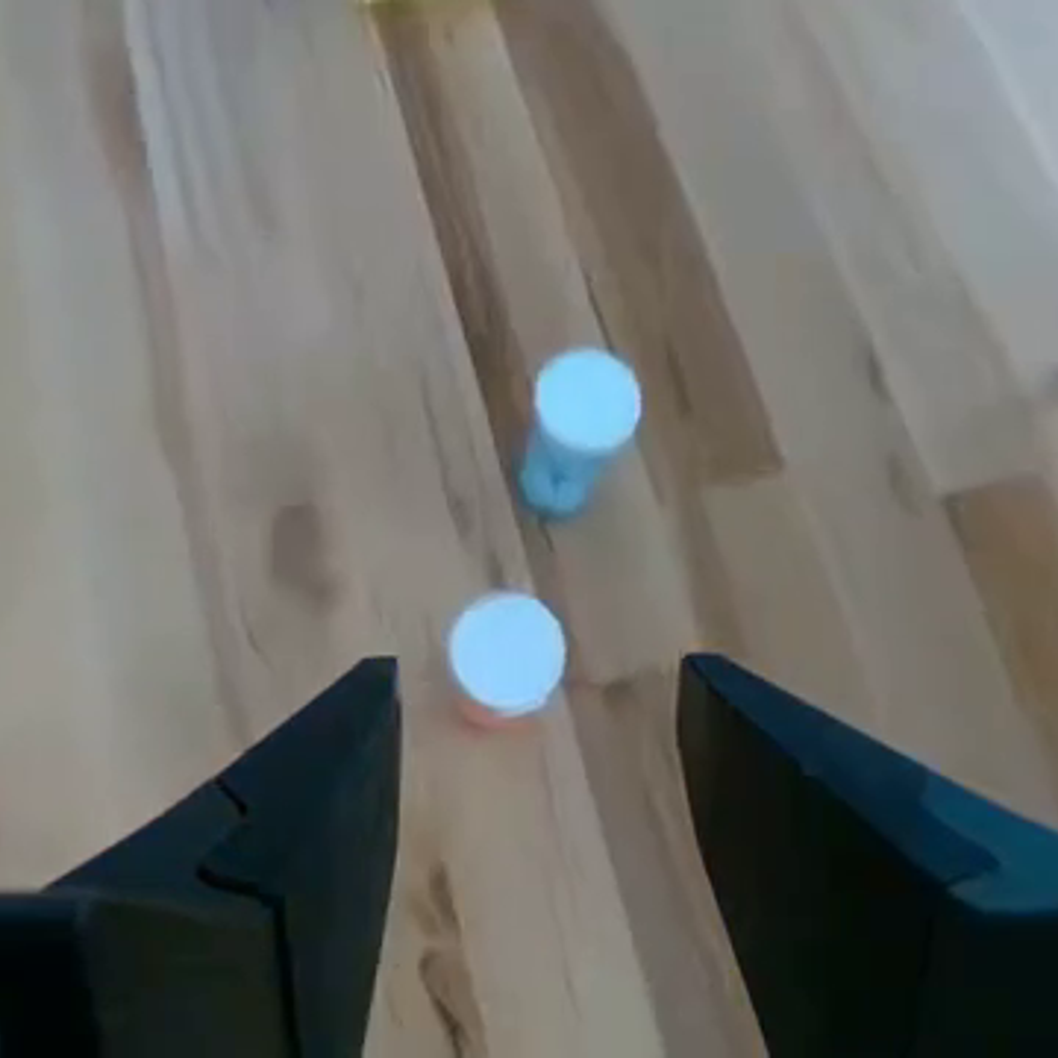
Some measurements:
Input: Camera distance of the white cap located at column 509, row 636?
Output: 219 mm, roughly.
Input: What's the grasp width for the white cap located at column 509, row 636?
Output: Just about 26 mm.
